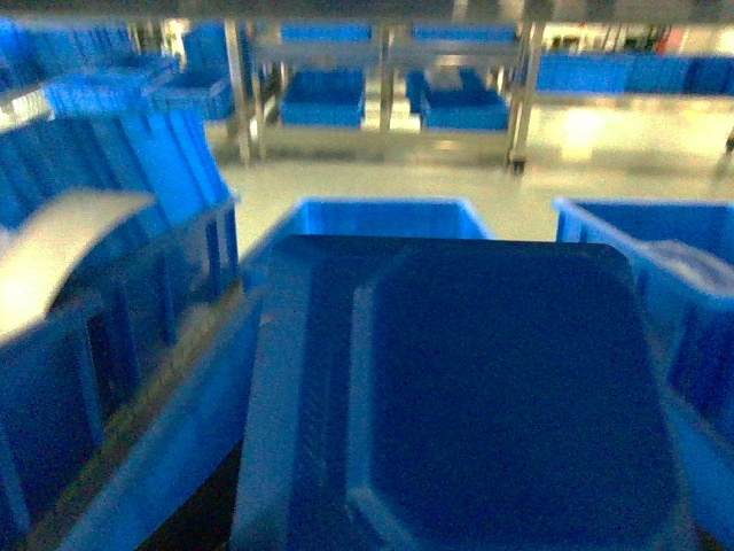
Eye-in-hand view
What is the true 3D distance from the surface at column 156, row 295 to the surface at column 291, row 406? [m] 0.569
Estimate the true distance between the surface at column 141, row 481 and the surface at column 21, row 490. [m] 0.216
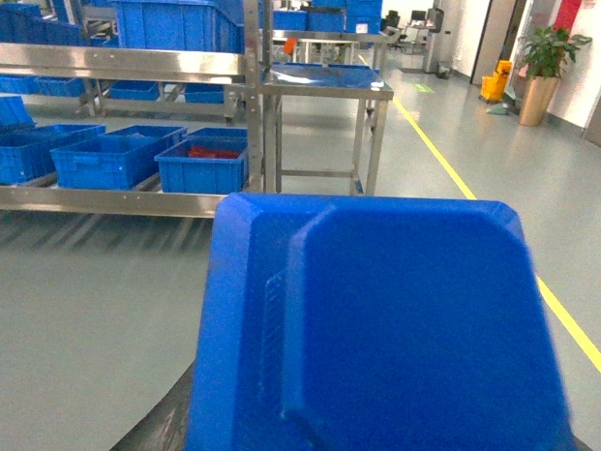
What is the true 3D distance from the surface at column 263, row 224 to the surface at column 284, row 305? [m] 0.016
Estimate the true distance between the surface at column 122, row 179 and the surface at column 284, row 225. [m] 1.788
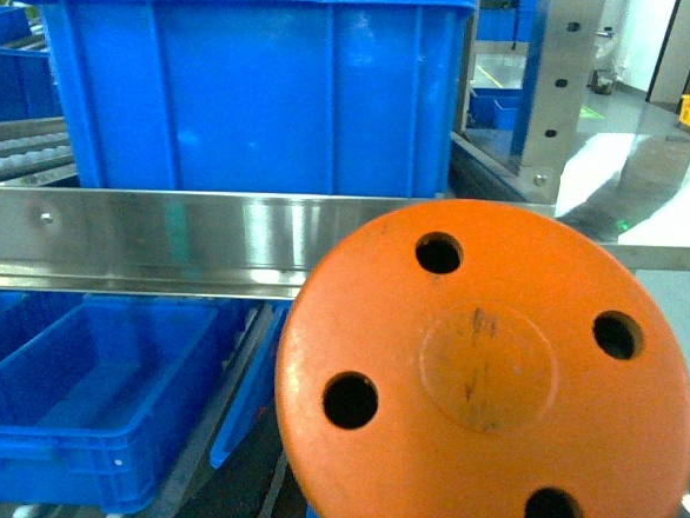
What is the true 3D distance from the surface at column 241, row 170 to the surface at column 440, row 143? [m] 0.165
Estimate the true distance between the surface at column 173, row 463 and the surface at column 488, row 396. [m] 0.885
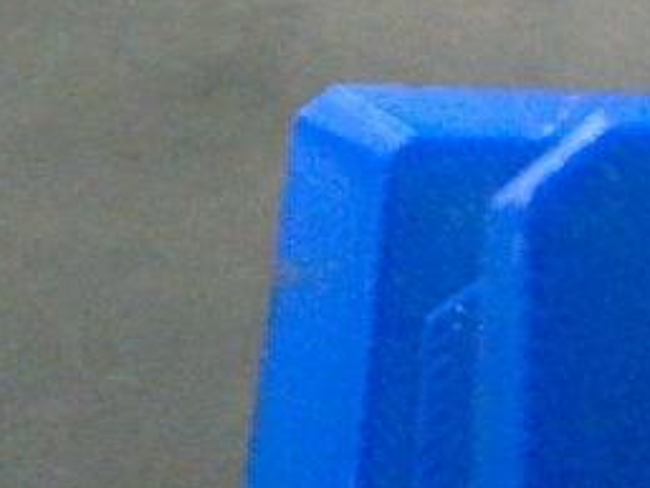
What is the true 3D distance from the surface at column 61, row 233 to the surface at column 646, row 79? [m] 0.382
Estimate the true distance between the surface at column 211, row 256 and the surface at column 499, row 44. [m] 0.314
